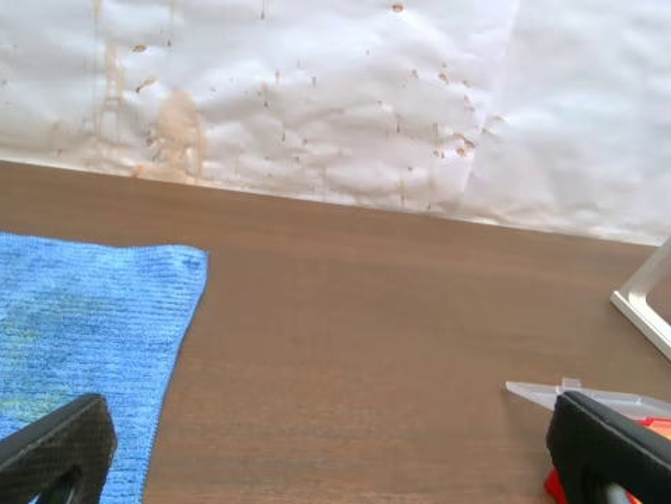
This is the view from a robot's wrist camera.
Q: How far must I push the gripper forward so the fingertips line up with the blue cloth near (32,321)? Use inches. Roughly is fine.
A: 8 in
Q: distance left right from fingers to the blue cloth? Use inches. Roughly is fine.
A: left by 9 in
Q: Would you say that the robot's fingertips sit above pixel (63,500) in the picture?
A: yes
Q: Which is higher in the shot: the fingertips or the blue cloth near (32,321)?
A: the blue cloth near (32,321)
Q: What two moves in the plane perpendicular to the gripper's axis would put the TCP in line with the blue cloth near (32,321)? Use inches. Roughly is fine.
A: left by 9 in, down by 5 in
